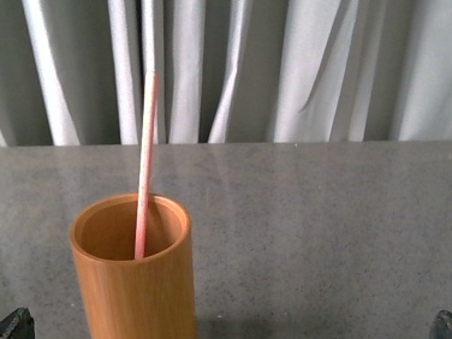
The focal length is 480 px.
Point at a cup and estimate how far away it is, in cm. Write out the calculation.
Pixel: (137, 301)
Opposite edges: (82, 298), (193, 292)
Apparent size = √((193 − 82)² + (298 − 292)²) = 111 px
True size ≈ 7.4 cm
Distance from the camera = focal length × true size ÷ apparent size = 480 × 7.4 ÷ 111 = 32.0 cm
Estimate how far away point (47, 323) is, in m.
0.42
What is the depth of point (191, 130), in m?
0.70
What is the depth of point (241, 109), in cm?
69.7
